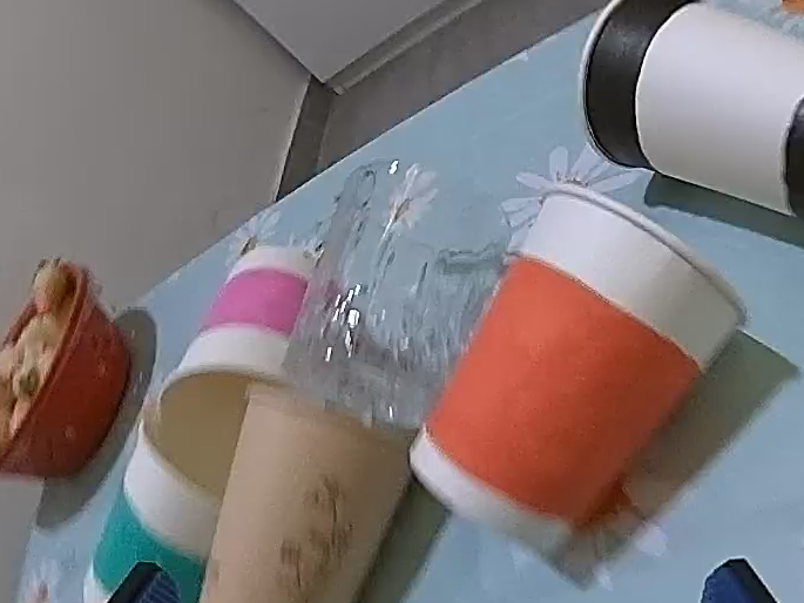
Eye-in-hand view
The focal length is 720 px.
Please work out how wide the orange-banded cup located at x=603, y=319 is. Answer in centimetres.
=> Something like 5.8 centimetres.
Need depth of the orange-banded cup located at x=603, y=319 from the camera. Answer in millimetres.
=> That's 179 millimetres.
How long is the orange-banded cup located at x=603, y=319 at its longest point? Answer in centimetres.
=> It's about 9.2 centimetres long.
